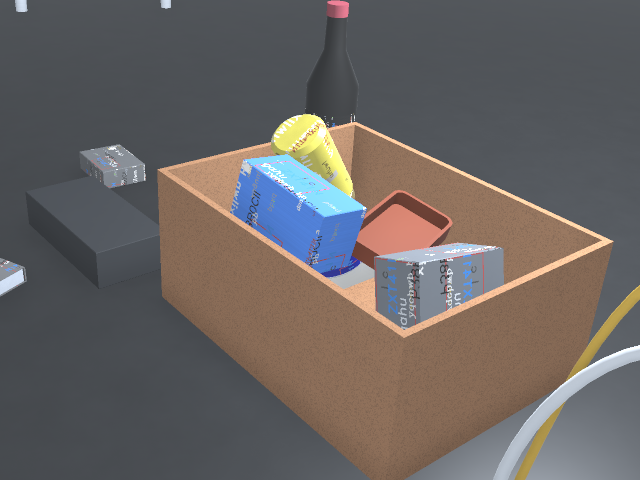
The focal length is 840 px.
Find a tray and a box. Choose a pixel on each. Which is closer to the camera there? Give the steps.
Tray: pixel (399, 227), depth ≈ 95.6 cm
Box: pixel (434, 280), depth ≈ 81.1 cm
Depths: 81.1 < 95.6
Answer: box
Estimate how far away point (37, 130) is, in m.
1.48
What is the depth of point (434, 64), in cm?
198.5
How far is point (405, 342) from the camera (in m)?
0.69
